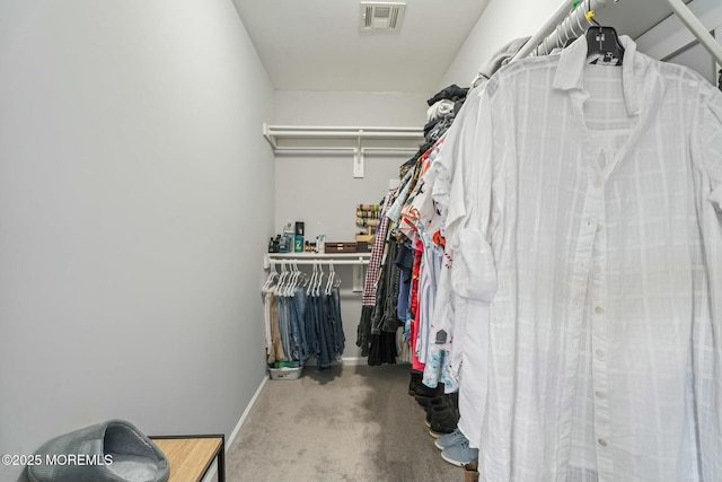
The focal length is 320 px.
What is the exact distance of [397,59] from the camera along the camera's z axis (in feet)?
8.33

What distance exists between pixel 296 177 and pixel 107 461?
103 inches

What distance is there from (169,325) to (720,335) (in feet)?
5.35

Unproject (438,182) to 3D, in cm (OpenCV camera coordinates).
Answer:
(22, -17, 93)

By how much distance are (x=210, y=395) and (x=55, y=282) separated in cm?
108

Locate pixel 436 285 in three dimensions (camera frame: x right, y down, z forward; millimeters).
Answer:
(292, 171, 1247)

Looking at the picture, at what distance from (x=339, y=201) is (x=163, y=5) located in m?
2.02

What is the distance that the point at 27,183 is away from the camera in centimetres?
69

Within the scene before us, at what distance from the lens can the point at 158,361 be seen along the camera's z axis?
1159mm

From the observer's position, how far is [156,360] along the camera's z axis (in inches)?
45.1

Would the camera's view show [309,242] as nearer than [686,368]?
No

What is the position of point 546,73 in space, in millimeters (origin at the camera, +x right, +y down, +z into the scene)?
(484, -436, 837)

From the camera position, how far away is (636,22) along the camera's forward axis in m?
0.99

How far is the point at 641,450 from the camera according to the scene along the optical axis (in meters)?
0.76

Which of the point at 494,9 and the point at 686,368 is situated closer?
the point at 686,368

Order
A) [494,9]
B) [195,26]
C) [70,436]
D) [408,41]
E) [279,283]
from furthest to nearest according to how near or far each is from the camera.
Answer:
1. [279,283]
2. [408,41]
3. [494,9]
4. [195,26]
5. [70,436]

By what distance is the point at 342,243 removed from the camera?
2953 millimetres

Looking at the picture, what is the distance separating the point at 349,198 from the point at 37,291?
2523 mm

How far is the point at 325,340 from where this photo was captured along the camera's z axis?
268 centimetres

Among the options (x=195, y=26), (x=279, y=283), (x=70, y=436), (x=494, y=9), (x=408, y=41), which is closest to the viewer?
(x=70, y=436)

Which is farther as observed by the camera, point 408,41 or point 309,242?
point 309,242

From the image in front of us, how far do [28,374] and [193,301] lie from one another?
76 centimetres

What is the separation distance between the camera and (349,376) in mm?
2824
